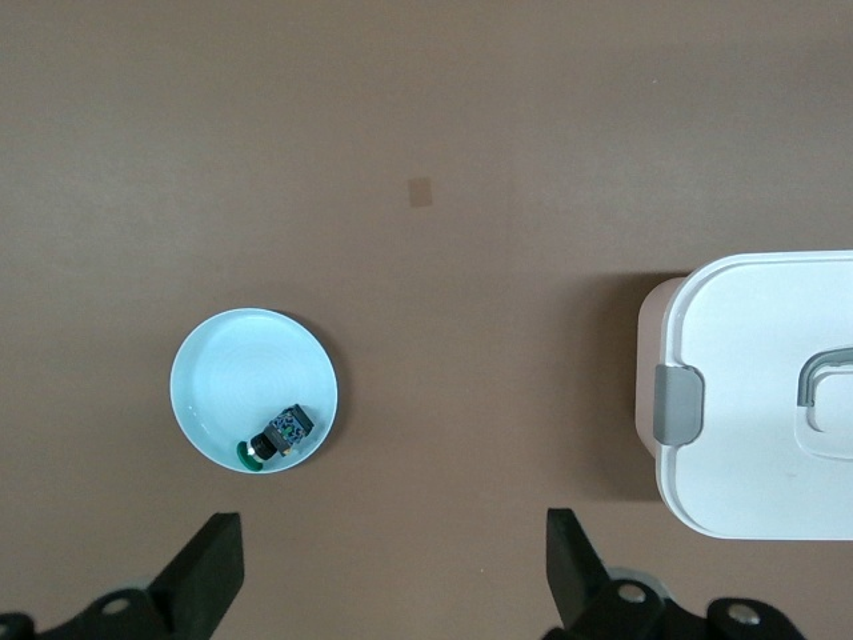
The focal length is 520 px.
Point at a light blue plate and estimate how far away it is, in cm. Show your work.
Pixel: (249, 363)
Edges: (171, 390), (336, 390)
Span in pixels = 336 - 171 = 165 px
Physical span ≈ 18.5 cm
Depth = focal length × physical span / span in pixels = 520 × 18.5 / 165 = 58.3 cm
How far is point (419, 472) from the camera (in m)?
0.583
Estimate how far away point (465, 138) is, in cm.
53.7
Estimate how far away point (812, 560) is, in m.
0.574
